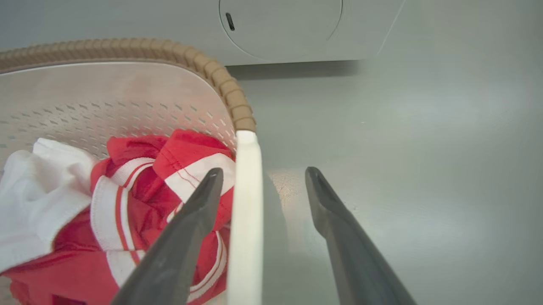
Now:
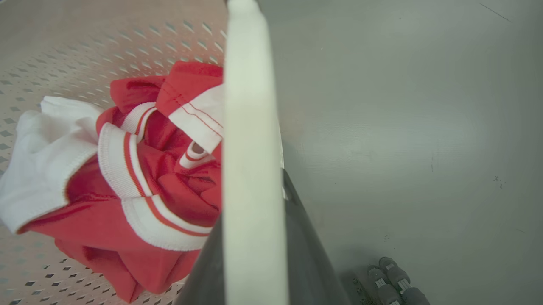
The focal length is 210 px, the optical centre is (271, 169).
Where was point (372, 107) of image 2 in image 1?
out of view
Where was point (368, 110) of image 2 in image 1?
out of view
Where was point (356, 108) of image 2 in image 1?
out of view
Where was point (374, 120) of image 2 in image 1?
out of view
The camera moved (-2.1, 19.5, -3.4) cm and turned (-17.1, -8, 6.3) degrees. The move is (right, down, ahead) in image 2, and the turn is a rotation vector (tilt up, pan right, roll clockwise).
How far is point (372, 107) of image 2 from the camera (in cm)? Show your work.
Same point in image 1: out of view, so can't triangulate
Depth: about 30.4 cm
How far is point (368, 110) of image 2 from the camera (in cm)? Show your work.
Same point in image 1: out of view, so can't triangulate
Depth: about 30.5 cm
